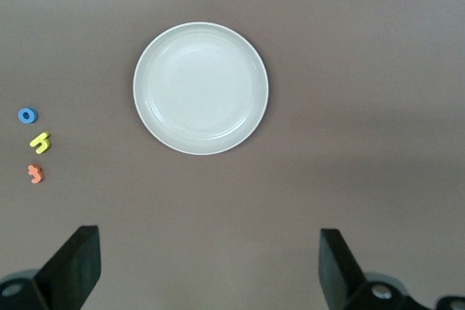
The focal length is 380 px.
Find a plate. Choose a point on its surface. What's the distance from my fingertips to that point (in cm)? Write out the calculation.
Where the fingertips would meet: at (213, 236), depth ≈ 16.4 cm
Plate: at (200, 84), depth ≈ 57.0 cm
Forward = object depth - fingertip depth = 57.0 - 16.4 = 40.6 cm
Right of the fingertips ≈ -4.6 cm
Down from the fingertips ≈ -8.3 cm
Total distance = √(forward² + right² + down²) = √(40.6² + (-4.6)² + (-8.3)²) = 41.7 cm
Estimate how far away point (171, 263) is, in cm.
63.4
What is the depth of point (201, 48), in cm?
55.8
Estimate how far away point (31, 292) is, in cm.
10.6
